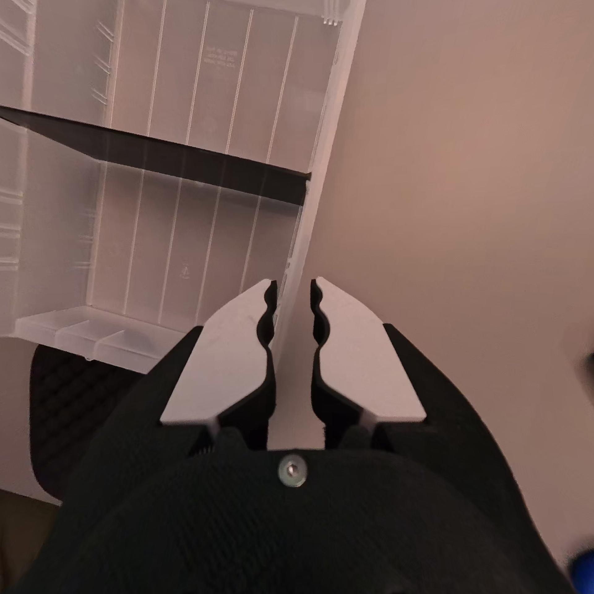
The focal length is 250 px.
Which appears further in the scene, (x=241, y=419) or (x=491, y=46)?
(x=491, y=46)

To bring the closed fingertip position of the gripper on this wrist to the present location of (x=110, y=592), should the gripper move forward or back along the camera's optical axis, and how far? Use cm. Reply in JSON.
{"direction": "back", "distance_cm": 10.8}

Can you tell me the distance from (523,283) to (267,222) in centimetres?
20.7

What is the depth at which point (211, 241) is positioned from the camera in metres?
0.213

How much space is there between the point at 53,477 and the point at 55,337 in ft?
0.544

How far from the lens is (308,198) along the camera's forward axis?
13.8 cm

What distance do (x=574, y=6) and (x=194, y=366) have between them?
1.051 feet

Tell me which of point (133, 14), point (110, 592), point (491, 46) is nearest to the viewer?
point (110, 592)

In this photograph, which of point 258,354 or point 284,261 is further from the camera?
point 284,261

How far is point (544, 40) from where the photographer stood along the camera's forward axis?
0.171 meters

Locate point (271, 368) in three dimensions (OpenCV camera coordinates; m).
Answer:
(-0.008, 0.022, 0.077)

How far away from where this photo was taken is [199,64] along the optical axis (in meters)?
0.195

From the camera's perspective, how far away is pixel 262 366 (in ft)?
0.257

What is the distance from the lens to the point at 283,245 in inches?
8.18

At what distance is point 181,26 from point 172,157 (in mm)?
126

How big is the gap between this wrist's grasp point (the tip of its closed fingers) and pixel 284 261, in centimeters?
6.8

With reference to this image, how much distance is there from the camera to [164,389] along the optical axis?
0.071 metres

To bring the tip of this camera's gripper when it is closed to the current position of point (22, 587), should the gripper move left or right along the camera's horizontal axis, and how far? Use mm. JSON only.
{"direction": "left", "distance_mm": 42}

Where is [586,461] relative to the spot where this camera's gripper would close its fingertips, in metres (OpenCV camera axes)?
(0.253, 0.150, 0.072)

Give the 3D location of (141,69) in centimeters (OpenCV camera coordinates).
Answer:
(-12.5, -18.3, 20.0)

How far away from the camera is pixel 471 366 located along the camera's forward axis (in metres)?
0.206

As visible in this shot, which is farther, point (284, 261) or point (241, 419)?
point (284, 261)

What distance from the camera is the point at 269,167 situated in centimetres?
13.3

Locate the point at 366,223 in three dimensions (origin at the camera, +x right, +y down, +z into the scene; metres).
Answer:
(0.056, -0.059, 0.200)

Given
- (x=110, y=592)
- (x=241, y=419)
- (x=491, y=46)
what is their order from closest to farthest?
(x=110, y=592) → (x=241, y=419) → (x=491, y=46)

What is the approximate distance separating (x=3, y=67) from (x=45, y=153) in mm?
46

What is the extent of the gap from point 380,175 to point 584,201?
0.487ft
